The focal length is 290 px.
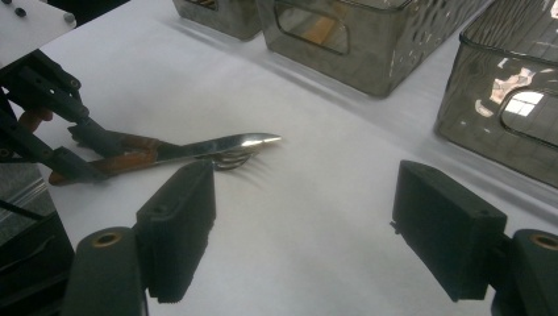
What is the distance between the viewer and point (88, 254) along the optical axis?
6.0cm

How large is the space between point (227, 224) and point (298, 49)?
17.6 centimetres

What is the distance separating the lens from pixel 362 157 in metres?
0.211

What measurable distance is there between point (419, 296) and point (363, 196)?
0.215ft

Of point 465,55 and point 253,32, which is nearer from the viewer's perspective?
point 465,55

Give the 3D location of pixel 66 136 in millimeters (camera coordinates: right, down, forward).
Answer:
(-218, -24, 292)

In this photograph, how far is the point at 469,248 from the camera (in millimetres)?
68

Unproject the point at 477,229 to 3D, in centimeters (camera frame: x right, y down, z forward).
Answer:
(4.6, 1.6, 6.6)

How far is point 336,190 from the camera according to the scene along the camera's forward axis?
20.0cm

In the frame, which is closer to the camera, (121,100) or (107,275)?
(107,275)

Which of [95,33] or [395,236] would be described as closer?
[395,236]

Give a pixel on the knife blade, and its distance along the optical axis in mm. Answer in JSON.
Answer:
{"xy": [225, 146], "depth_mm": 230}

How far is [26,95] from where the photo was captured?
20.9 centimetres

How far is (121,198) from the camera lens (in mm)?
231

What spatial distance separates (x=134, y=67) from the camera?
13.55 inches

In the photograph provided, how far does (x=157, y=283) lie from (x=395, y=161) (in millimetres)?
179

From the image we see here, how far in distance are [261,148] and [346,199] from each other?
0.080 m

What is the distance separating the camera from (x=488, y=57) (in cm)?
14.7
